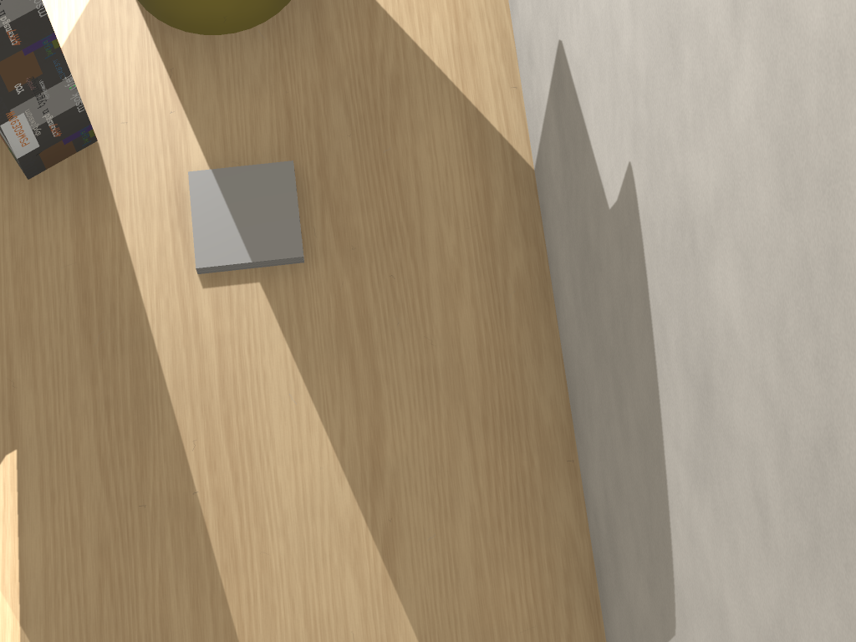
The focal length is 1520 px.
is point (x=799, y=377) behind point (x=215, y=7) depth-wise nope
What is the depth value of point (x=73, y=28)? Report lengths in centimeters. A rough figure will do. 71 cm
From this vantage point, how far off is the tile located at (x=245, y=217)? Report lengths in centimeters. A rough figure will do. 67 cm
I want to know how far point (x=703, y=479) is from the camera. Report lengths in centimeters. A rough figure will do. 42 cm
Distance of point (x=594, y=594) relative to the tile located at (x=245, y=217)? Report lengths in centimeters. A rough figure will do. 22 cm
Could you estimate how far point (x=22, y=24) is from the camera? Report lengths in centimeters. A rough figure will do. 59 cm
dist point (x=799, y=377) to point (x=703, y=479)? Report lengths in centimeters. A rough figure will do. 10 cm
What is the depth value of point (x=594, y=594)? Report lengths in centimeters. A rough figure will do. 62 cm
